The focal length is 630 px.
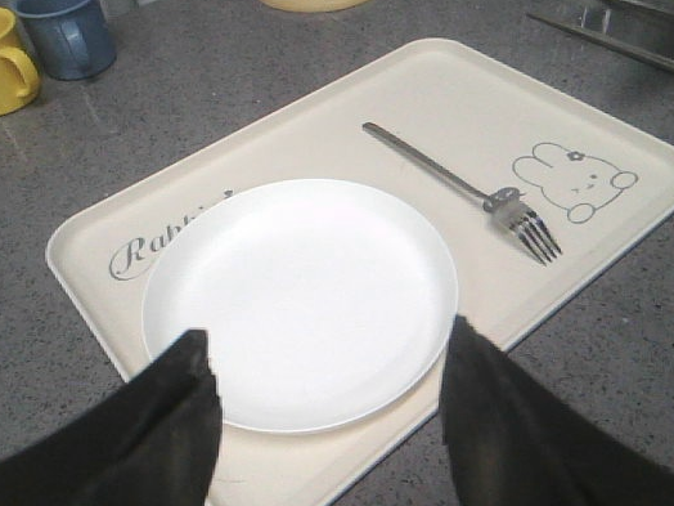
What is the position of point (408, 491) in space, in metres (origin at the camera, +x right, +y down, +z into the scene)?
(0.034, 0.112, 0.305)

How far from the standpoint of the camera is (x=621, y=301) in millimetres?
367

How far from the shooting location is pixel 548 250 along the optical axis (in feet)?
1.28

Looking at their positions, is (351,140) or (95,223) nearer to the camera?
(95,223)

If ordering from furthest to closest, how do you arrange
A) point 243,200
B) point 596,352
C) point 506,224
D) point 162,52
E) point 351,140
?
point 162,52 → point 351,140 → point 243,200 → point 506,224 → point 596,352

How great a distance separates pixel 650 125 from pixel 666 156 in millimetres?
43

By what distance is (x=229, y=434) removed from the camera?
1.074ft

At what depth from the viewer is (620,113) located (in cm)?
47.9

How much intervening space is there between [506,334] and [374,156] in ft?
0.57

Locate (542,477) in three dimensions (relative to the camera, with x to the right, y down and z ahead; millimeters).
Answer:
(26, 28, 80)

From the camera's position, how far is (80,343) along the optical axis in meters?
0.38

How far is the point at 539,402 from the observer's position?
9.0cm

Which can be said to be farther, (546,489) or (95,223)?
(95,223)

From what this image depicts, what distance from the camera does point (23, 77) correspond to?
52.0 centimetres

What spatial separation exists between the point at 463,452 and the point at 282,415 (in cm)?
23.2

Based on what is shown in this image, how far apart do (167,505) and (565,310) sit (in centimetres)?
31.7

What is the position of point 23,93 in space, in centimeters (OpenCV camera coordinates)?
(-26.8, -13.6, 53.8)

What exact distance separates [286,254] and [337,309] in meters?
0.06

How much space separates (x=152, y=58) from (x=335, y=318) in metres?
0.36

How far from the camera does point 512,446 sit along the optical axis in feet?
0.29

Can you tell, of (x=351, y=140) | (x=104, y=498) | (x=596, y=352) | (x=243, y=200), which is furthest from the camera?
(x=351, y=140)

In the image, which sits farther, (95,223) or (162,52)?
(162,52)

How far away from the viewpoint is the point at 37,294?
1.330ft
